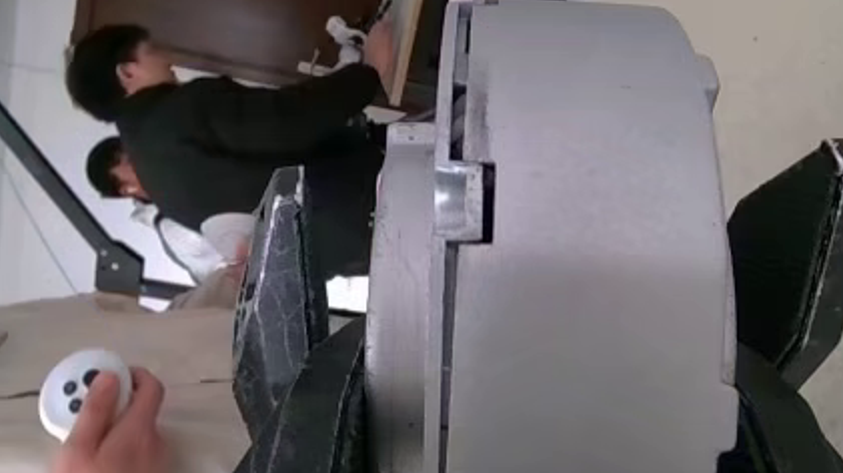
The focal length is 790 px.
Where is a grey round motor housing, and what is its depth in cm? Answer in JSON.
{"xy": [585, 343], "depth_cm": 6.8}
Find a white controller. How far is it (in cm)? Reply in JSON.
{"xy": [85, 389], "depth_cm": 52.7}
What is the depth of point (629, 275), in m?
0.07
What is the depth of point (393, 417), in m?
0.08
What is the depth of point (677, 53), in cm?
8.1
